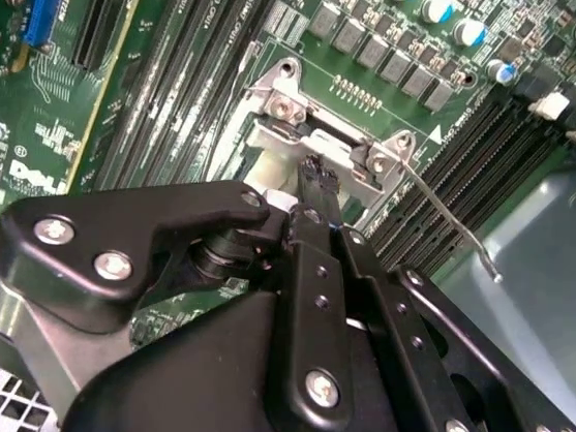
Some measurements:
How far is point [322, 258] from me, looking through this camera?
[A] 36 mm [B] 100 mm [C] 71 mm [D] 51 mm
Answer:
B
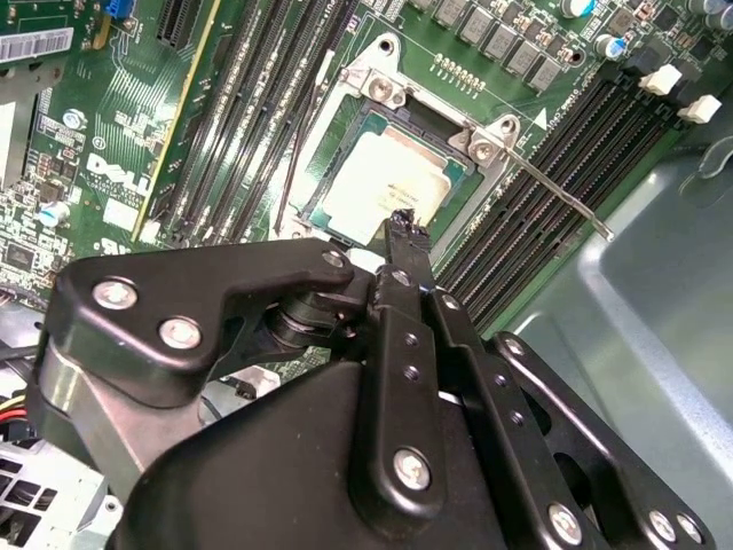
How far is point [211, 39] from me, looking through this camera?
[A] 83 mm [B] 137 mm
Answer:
B
